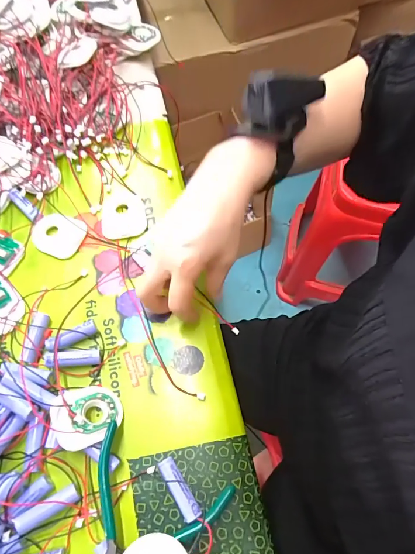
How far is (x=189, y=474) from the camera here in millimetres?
269

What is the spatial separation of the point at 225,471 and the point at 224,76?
1069 mm

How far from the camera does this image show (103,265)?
1.192 feet

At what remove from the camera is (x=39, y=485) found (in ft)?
0.829

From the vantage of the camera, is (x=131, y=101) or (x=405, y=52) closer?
(x=405, y=52)

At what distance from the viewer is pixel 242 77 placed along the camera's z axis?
3.554ft

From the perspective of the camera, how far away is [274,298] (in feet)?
3.718

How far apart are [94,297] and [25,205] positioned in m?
0.138

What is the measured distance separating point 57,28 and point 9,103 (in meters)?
0.141

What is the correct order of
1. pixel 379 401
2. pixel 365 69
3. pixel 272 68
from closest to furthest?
pixel 379 401 < pixel 365 69 < pixel 272 68

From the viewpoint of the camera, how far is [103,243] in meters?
0.371

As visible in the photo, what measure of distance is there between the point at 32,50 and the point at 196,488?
524 mm

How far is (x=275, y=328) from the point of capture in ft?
1.716

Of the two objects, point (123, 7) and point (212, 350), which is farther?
point (123, 7)

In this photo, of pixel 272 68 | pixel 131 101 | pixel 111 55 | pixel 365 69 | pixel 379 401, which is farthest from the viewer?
pixel 272 68

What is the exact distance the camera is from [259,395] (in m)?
0.483

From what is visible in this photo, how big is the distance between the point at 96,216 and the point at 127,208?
0.038 meters

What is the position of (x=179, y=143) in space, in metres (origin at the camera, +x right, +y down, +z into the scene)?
(-0.094, -0.418, 1.161)

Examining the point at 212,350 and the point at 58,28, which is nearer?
the point at 212,350

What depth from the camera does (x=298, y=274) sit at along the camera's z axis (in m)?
1.036

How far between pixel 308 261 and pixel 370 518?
0.760m

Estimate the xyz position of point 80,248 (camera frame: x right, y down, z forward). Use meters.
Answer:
(-0.138, -0.028, 0.368)

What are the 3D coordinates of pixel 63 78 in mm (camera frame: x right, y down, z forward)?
(-179, -239, 443)
